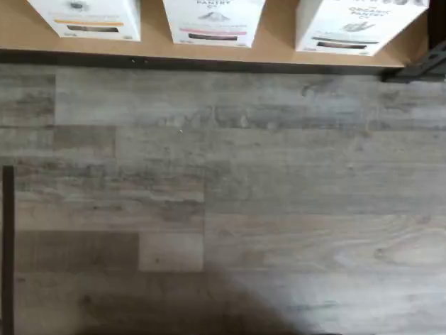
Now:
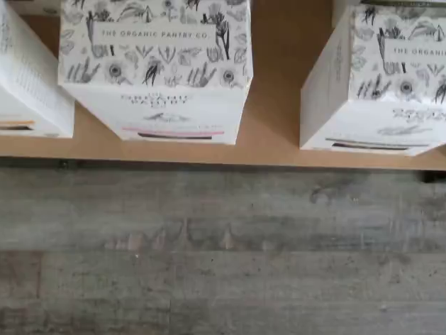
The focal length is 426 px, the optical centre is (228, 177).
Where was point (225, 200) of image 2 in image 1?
[242, 93]
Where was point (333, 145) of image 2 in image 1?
[317, 44]
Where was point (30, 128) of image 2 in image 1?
[117, 30]
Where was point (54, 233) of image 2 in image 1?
[123, 114]
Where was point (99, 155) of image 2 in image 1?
[158, 53]
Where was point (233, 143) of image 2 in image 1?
[250, 47]
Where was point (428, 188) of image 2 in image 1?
[385, 86]
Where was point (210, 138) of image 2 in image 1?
[236, 38]
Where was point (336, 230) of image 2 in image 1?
[319, 114]
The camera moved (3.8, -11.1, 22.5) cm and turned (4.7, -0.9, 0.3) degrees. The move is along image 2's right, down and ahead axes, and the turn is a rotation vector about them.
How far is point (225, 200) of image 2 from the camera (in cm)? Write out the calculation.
In image 1: (242, 93)
Lens distortion: small
With the camera's turn undone = (242, 93) rotated by (-4.7, 0.9, -0.3) degrees = (248, 129)
Disparity in y = 129 − 200 = -71 px
Pixels from centre = 129 − 177 = -48 px
Depth = (focal length × move down − pixels from centre × move ahead) ÷ disparity = (426 × (-11.1) − (-48) × 22.5) ÷ (-71) = (-4728.6 − (-1080)) ÷ (-71) = -3648.6 ÷ (-71) = 51.4 cm
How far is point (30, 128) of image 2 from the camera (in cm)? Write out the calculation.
In image 1: (117, 30)
Lens distortion: small
With the camera's turn undone = (117, 30) rotated by (-4.7, 0.9, -0.3) degrees = (126, 69)
Disparity in x = 126 − 30 = 96 px
Pixels from centre = 126 − 228 = -102 px
Depth = (focal length × move right − pixels from centre × move ahead) ÷ disparity = (426 × 3.8 − (-102) × 22.5) ÷ 96 = (1618.8 − (-2295)) ÷ 96 = 3913.8 ÷ 96 = 40.8 cm
